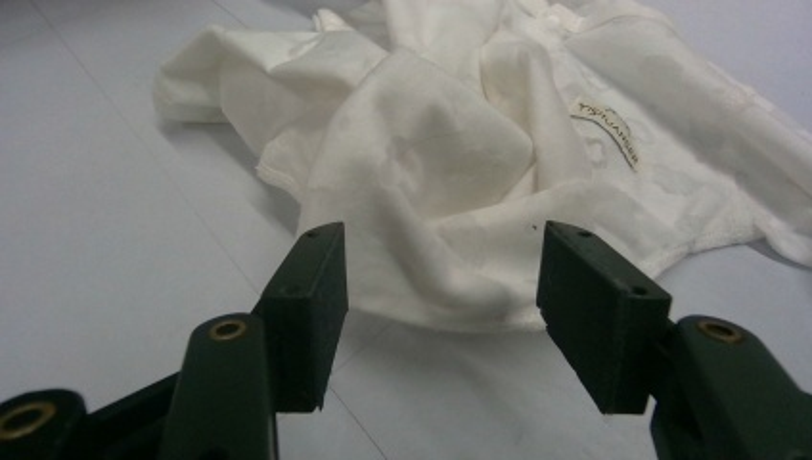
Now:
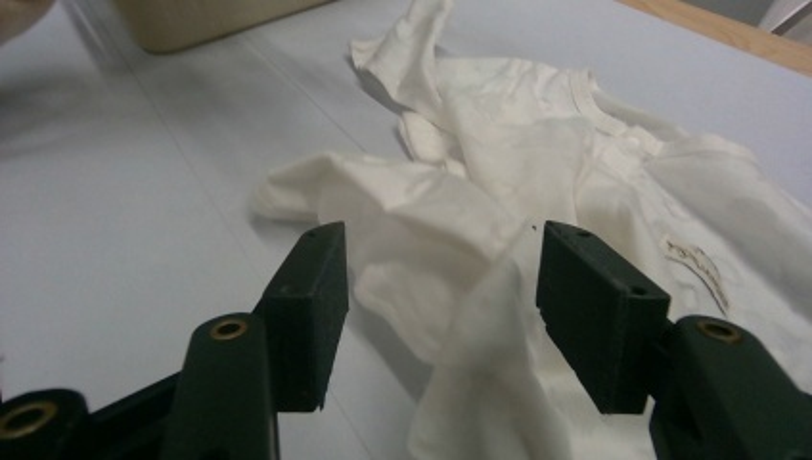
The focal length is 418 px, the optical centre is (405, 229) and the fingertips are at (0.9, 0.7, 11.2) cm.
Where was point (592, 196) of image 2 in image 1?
[497, 48]
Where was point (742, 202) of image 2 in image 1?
[651, 58]
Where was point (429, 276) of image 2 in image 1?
[317, 132]
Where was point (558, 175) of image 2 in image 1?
[469, 33]
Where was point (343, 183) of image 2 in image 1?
[240, 64]
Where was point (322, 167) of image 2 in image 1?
[214, 49]
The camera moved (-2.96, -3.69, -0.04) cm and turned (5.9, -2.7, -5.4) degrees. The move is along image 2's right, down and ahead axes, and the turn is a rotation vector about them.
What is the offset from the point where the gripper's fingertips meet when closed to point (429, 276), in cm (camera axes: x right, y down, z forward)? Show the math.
Same point in image 1: (317, 132)
Lens distortion: small
Without the rotation = (317, 132) rotated by (-5.9, 2.7, 5.4) degrees = (346, 170)
Shift in y = 170 − 276 = -106 px
Pixels from centre = 170 − 229 = -59 px
Depth = (focal length × move down − pixels from centre × move ahead) / shift = (418 × (-3.69) − (-59) × (-0.04)) / (-106) = (-1542.42 − 2.36) / (-106) = -1544.78 / (-106) = 14.6 cm
Right of the camera = (x − centre x) × depth / focal length = (429 − 405) × 14.6 / 418 = 0.8 cm
Down from the camera = (y − centre y) × depth / focal length = (276 − 229) × 14.6 / 418 = 1.6 cm
From the fingertips = (right, down, depth) − fingertips = (0.8, 1.6, 14.6) − (0.9, 0.7, 11.2) = (-0.1, 0.9, 3.4) cm
Would the fingertips close on that exact spot? no
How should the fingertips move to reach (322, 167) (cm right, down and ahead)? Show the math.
Same point in image 1: (214, 49)
Lens distortion: small
Without the rotation = (214, 49) rotated by (-5.9, 2.7, 5.4) degrees = (259, 86)
Shift in y = 86 − 167 = -81 px
Pixels from centre = 86 − 229 = -143 px
Depth = (focal length × move down − pixels from centre × move ahead) / shift = (418 × (-3.69) − (-143) × (-0.04)) / (-81) = (-1542.42 − 5.72) / (-81) = -1548.14 / (-81) = 19.1 cm
Right of the camera = (x − centre x) × depth / focal length = (322 − 405) × 19.1 / 418 = -3.8 cm
Down from the camera = (y − centre y) × depth / focal length = (167 − 229) × 19.1 / 418 = -2.8 cm
From the fingertips = (right, down, depth) − fingertips = (-3.8, -2.8, 19.1) − (0.9, 0.7, 11.2) = (-4.7, -3.5, 7.9) cm
Would the fingertips close on that exact spot? no
